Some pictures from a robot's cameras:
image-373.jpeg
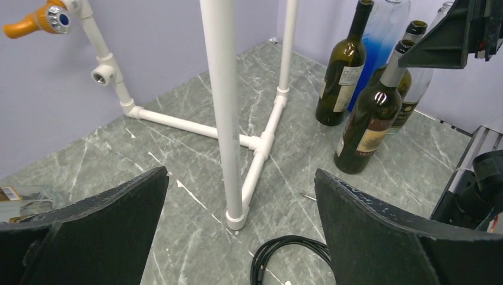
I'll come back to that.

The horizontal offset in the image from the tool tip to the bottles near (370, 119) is 213 millimetres right.
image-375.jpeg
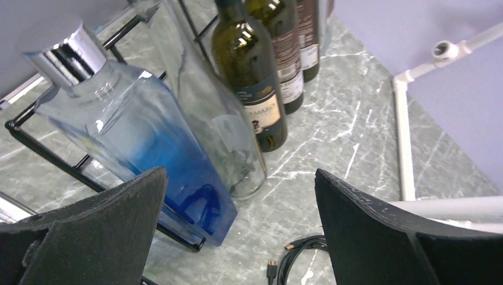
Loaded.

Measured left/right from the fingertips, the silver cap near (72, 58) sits 83 millimetres left.
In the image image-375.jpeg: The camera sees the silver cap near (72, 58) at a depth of 126 millimetres.
